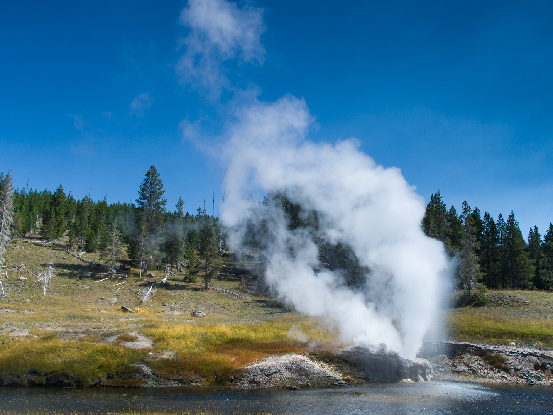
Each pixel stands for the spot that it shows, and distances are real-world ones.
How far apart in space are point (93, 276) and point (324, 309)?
52.0 meters

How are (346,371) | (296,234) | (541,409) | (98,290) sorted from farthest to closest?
(98,290)
(296,234)
(346,371)
(541,409)

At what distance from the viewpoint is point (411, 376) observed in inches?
1326

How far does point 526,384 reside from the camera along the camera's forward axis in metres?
32.1

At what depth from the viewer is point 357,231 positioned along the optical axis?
40.9 metres

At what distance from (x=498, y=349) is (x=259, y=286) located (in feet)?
164

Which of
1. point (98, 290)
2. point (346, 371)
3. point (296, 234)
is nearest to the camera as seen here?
point (346, 371)

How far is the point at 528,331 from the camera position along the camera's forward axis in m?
42.8

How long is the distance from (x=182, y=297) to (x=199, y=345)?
34.1 metres

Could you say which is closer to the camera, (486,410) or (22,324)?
(486,410)

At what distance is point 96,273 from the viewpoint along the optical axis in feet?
251

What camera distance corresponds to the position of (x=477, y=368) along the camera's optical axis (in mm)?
35153

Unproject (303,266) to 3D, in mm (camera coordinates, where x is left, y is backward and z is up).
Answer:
(-3396, -46877, -7495)

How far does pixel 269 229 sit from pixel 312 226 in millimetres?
8277

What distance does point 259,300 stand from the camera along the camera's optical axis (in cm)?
7081

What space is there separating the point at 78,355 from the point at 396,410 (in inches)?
1025

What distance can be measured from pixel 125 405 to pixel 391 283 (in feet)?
88.4

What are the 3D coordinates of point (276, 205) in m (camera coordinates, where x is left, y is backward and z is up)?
(0.02, -48.38, 0.11)

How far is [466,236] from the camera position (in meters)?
65.5

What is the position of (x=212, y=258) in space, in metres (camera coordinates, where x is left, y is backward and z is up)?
(12.86, -75.51, -10.55)

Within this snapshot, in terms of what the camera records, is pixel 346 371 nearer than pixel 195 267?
Yes

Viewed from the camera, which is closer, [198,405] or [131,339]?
[198,405]

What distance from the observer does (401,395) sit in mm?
28309
